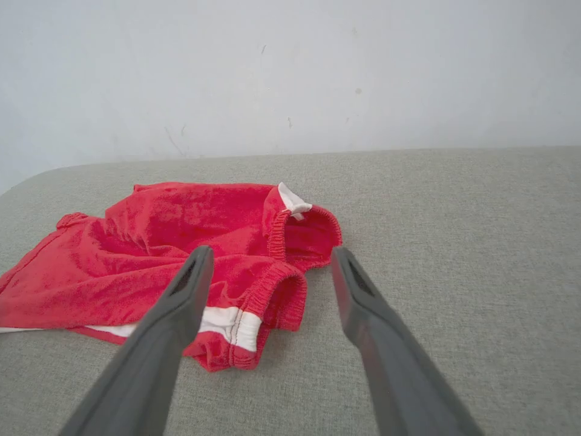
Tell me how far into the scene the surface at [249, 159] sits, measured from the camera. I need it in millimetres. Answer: 454 mm
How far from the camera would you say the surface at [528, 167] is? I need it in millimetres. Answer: 356 mm
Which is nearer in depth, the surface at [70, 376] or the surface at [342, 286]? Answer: the surface at [342, 286]
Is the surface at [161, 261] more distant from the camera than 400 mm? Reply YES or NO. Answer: NO
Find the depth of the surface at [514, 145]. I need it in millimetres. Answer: 535 mm
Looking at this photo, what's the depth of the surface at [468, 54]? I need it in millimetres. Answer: 452 mm
